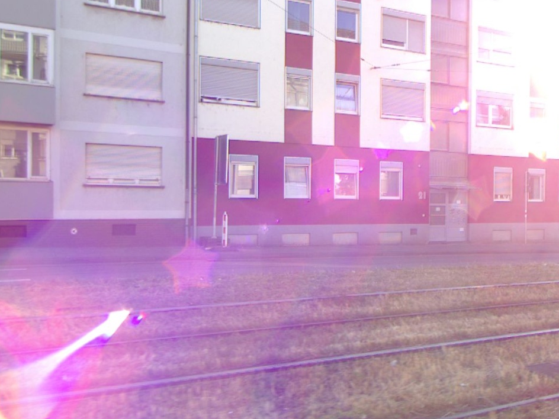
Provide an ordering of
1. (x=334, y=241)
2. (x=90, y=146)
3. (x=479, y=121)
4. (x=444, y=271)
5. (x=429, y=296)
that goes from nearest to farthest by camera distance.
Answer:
(x=429, y=296), (x=444, y=271), (x=90, y=146), (x=334, y=241), (x=479, y=121)

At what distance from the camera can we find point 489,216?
2614 cm

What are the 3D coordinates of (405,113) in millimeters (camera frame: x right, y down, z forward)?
(5292, -3861, 24141)

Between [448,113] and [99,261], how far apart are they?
18.1 m

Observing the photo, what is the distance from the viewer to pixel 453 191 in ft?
83.3

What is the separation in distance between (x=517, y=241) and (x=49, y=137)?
1890cm

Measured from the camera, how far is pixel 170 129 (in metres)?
19.9

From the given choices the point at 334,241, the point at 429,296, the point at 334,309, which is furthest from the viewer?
the point at 334,241

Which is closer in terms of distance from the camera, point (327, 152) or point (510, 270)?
point (510, 270)

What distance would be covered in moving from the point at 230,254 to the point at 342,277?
24.0 ft

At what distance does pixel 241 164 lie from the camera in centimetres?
2151

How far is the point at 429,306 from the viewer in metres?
7.68

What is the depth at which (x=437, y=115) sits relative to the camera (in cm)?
2493

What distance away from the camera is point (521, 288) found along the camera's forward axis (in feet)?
29.9

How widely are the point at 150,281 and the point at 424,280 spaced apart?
15.0 ft

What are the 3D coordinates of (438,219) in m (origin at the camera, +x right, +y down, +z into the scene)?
(6.91, 0.43, 25.15)

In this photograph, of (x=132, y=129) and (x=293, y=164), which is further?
(x=293, y=164)

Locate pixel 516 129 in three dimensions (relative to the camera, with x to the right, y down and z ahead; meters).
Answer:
(11.02, -3.58, 26.76)

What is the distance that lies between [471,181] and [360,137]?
17.6 ft

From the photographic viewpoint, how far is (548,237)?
89.9 ft

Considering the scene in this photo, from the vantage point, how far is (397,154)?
23.9 m

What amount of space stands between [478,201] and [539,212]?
398cm

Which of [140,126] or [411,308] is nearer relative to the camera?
[411,308]
